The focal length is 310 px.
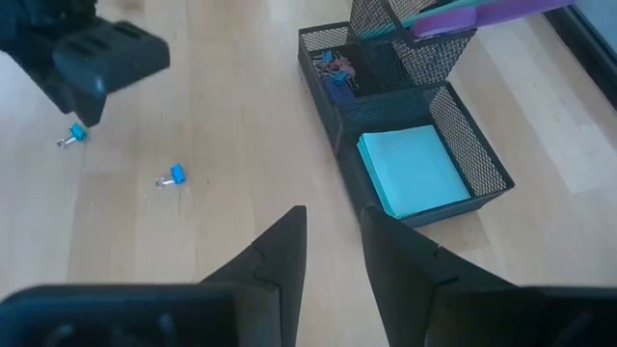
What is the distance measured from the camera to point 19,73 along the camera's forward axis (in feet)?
0.998

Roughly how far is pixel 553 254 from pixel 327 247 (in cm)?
18.3

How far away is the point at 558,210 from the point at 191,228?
308mm

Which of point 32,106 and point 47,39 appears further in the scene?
point 32,106

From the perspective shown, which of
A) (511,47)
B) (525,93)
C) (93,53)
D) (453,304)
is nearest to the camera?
(453,304)

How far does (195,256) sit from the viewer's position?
23.6cm

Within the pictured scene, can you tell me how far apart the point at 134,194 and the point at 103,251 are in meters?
0.048

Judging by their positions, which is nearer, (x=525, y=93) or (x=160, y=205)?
(x=160, y=205)

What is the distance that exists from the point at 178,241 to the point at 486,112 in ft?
1.013

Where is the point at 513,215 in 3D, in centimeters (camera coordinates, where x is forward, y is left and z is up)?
(26.2, -17.3, -3.6)

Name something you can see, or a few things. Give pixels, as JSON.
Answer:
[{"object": "black mesh organizer", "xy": [469, 145]}]

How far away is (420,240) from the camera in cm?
7.8

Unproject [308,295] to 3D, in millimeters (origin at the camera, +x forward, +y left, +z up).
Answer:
(227, 0, -89)

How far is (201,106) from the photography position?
0.977 feet

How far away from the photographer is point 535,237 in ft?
0.834

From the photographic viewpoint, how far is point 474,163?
0.828 ft

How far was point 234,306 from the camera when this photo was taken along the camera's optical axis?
0.034 m

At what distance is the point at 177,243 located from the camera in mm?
240
